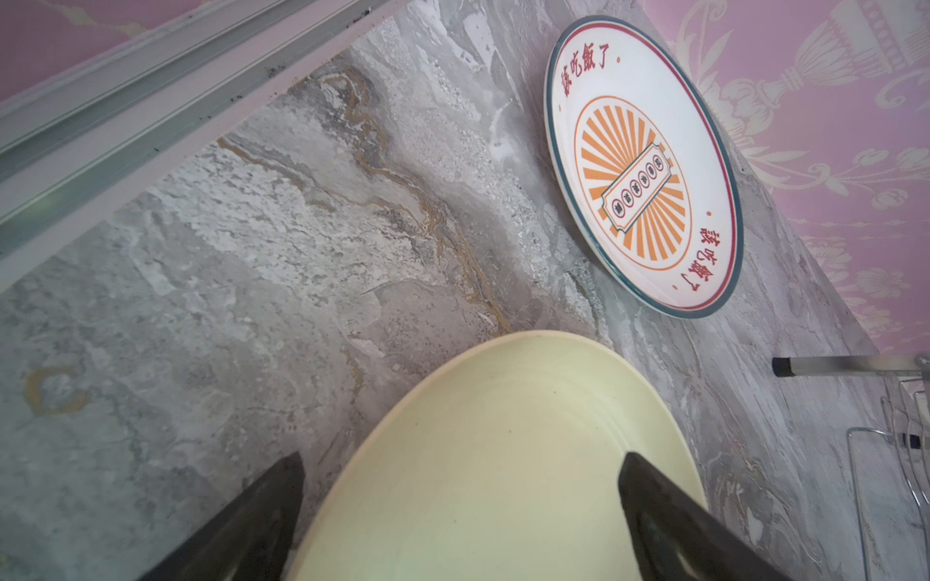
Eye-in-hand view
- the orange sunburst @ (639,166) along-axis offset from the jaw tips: 18.9 centimetres
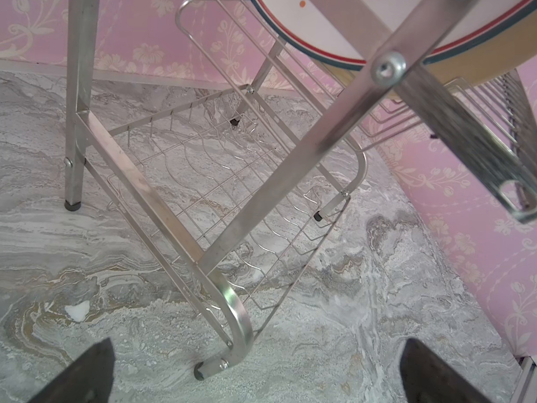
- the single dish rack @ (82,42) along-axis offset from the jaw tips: 15.4 centimetres
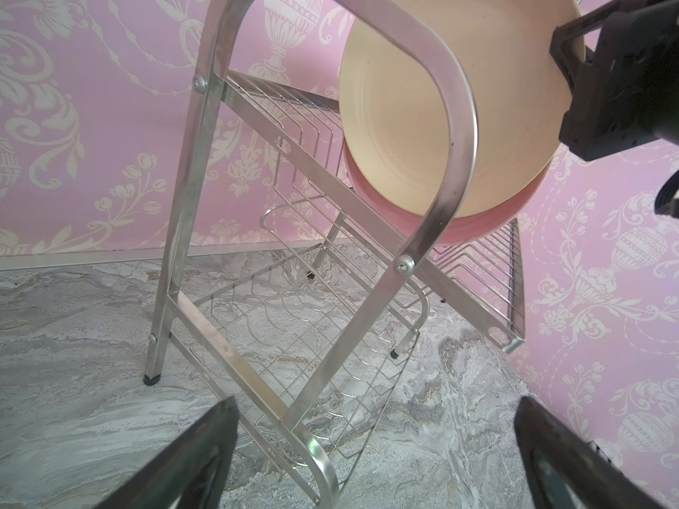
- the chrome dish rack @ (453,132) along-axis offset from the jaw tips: 6.8 centimetres
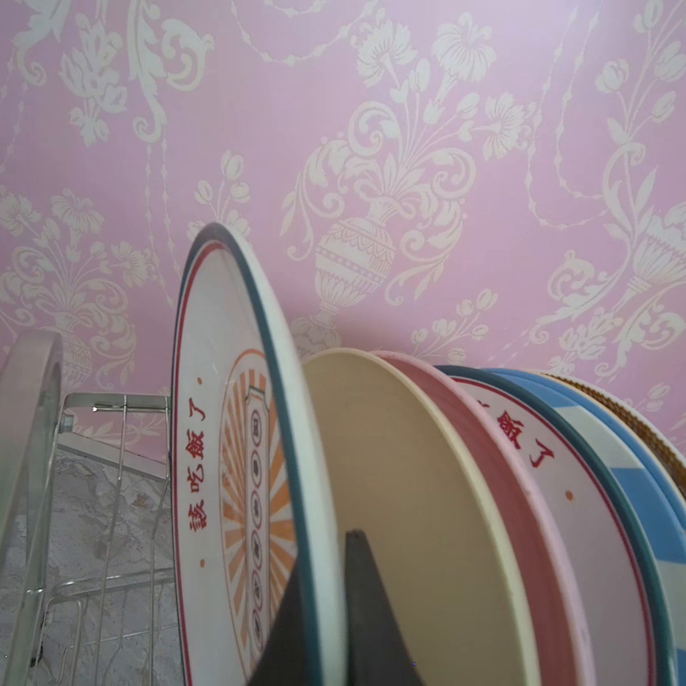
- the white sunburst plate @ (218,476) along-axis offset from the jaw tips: 7.5 centimetres
